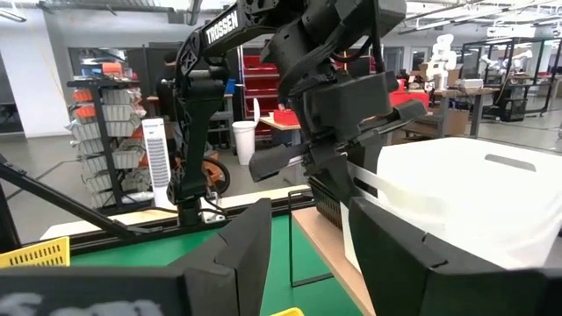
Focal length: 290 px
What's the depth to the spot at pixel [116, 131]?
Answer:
The scene depth at the spot at pixel [116, 131] is 231.5 cm.
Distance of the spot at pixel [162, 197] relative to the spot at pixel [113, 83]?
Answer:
Measured in 3D, the distance from the spot at pixel [113, 83] to the spot at pixel [162, 197] is 99.1 cm.
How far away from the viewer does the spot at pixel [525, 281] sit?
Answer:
The estimated depth of the spot at pixel [525, 281] from the camera is 3.7 cm.
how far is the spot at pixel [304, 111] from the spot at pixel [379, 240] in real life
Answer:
A string stretched from the spot at pixel [379, 240] to the spot at pixel [304, 111] would measure 20.1 cm.
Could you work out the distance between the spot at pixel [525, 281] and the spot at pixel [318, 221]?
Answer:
distance from the spot at pixel [525, 281] to the spot at pixel [318, 221] is roughly 39.4 cm
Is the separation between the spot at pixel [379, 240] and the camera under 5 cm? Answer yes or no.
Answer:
no
